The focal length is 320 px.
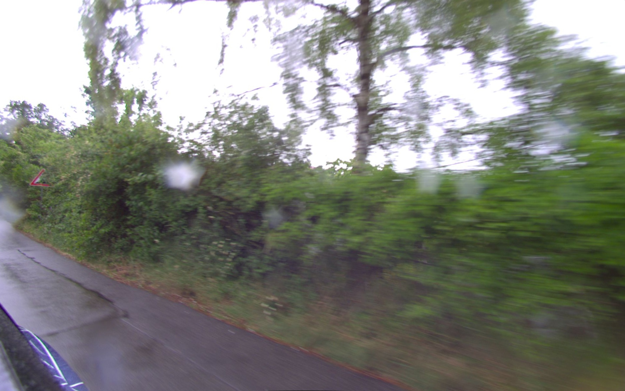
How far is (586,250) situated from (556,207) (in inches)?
17.8

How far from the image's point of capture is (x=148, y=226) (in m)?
6.89

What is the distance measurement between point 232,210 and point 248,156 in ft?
2.97

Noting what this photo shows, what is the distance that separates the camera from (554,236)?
2.34 meters

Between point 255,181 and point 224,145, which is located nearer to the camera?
point 255,181

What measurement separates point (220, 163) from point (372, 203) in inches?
134

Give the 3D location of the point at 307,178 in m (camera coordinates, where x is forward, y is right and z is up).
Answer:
(3.88, 0.00, 0.18)

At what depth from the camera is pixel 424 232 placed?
2.78 meters

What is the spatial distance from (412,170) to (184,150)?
4.51 meters

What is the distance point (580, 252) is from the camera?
2291mm

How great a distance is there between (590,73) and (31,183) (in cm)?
2091

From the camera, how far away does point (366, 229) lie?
360cm

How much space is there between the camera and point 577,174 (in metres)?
2.32

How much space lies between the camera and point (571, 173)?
2.37 meters

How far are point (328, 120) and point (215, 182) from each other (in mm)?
2837

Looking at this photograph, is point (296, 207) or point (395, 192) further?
point (296, 207)

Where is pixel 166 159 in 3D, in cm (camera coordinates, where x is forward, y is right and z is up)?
(708, -307, 73)

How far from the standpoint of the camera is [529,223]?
2.24m

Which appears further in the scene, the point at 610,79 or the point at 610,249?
the point at 610,79

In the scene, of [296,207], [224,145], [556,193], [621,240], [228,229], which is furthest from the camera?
[224,145]

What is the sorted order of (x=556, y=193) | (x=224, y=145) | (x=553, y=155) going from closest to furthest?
(x=556, y=193) → (x=553, y=155) → (x=224, y=145)

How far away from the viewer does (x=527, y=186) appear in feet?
7.94

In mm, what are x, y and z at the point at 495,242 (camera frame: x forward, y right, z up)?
(2642, 1531, -377)
